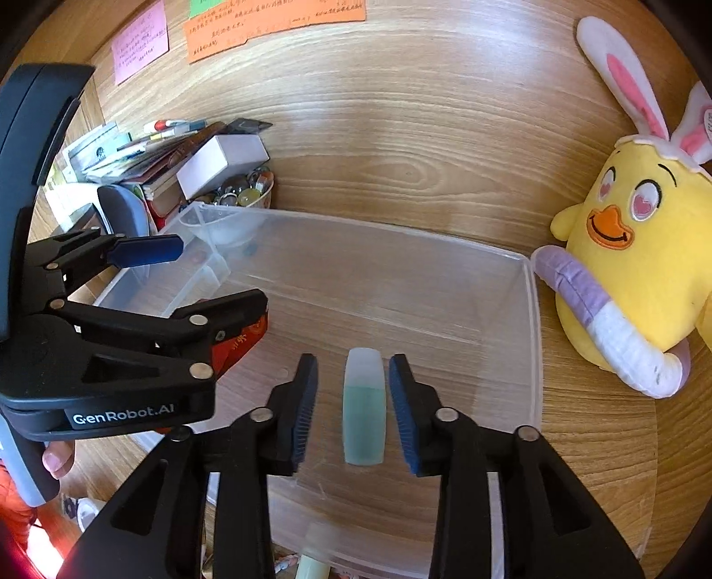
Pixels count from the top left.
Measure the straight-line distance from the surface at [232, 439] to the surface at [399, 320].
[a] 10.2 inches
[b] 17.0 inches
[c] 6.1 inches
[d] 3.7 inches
[c] 6.1 inches
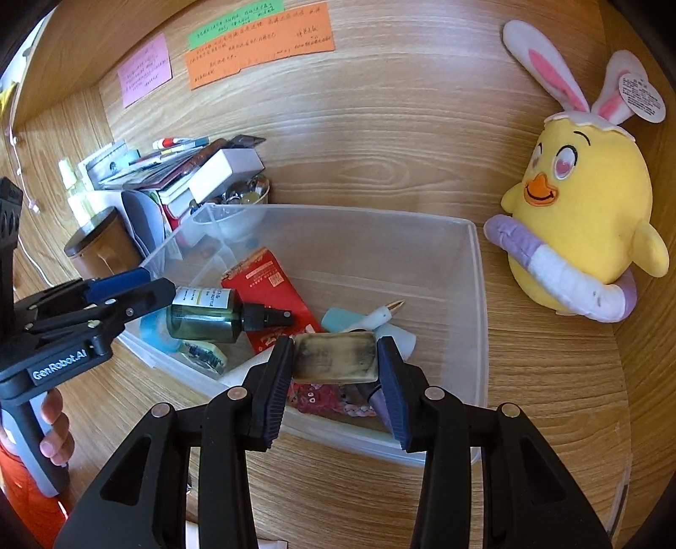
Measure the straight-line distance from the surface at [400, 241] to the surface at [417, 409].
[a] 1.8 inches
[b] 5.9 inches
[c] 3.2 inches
[b] 5.9 inches
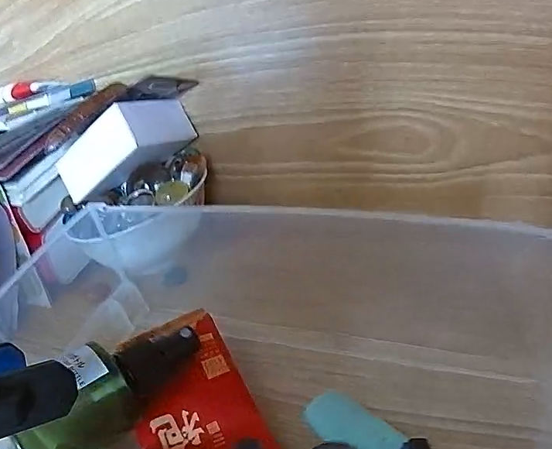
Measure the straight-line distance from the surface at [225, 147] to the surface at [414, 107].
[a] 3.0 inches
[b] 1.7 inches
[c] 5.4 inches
[c] 5.4 inches
